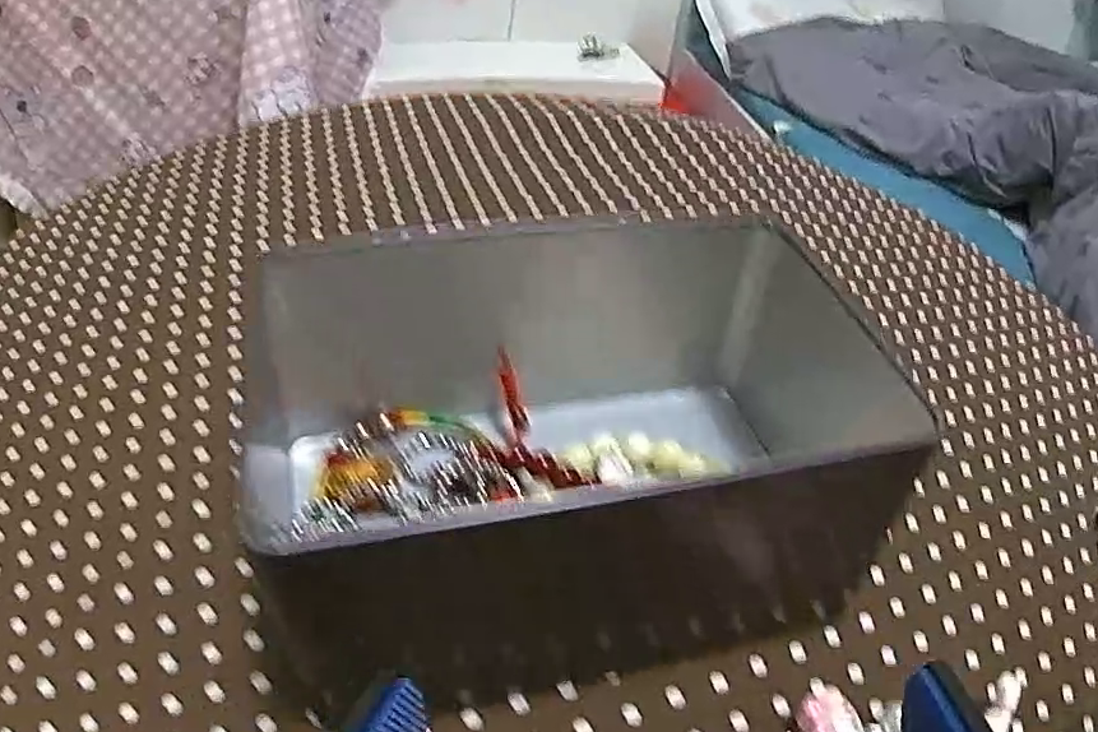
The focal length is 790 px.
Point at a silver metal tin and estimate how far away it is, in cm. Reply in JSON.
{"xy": [837, 477], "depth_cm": 15.6}
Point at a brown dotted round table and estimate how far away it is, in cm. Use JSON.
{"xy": [19, 501], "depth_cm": 17.9}
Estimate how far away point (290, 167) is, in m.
0.333
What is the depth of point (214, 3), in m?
0.698
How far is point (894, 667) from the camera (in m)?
0.199
